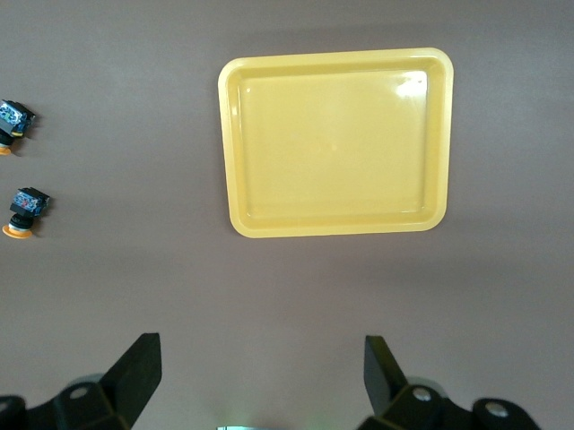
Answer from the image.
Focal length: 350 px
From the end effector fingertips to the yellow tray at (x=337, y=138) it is 420 millimetres.
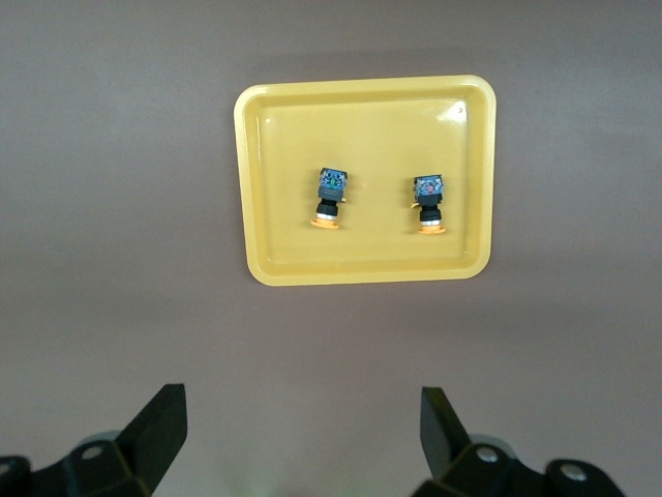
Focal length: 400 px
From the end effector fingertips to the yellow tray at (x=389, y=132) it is 442 millimetres.
